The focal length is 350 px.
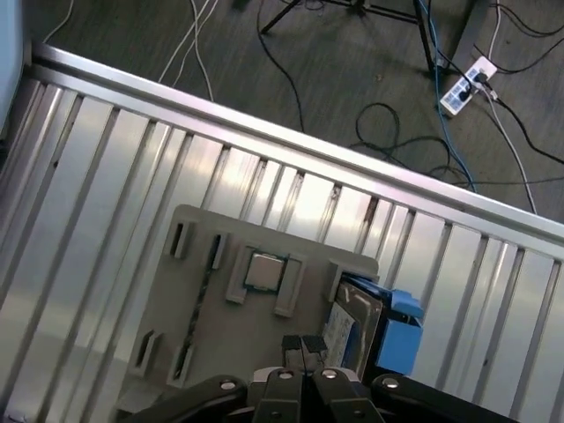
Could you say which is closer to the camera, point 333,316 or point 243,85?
point 333,316

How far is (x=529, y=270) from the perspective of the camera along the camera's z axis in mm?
355

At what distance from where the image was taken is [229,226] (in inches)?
13.42

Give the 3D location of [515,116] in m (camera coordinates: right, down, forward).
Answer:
(0.844, -0.354, 1.240)

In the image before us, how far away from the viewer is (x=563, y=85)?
1252mm

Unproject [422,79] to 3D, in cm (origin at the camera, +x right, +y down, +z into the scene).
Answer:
(50.8, -48.3, 123.6)

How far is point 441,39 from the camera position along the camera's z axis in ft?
4.000

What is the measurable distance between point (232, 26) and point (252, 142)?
107.3 centimetres

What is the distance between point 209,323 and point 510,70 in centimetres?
142.6

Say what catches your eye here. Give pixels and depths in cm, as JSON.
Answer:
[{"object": "power strip", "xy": [463, 84], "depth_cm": 121.3}, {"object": "disk", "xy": [352, 322], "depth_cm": 23.4}, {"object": "square processor chip", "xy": [263, 272], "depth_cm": 33.0}, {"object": "tray", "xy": [216, 335], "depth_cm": 33.4}]

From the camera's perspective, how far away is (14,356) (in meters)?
0.338

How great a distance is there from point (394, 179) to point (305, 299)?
0.496ft

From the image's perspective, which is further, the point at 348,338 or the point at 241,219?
the point at 241,219

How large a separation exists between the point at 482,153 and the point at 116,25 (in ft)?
4.523

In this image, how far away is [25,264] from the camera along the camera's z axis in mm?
344

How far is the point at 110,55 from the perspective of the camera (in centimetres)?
123.0

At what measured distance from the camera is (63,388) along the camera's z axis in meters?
0.337

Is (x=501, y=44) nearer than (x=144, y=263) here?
No
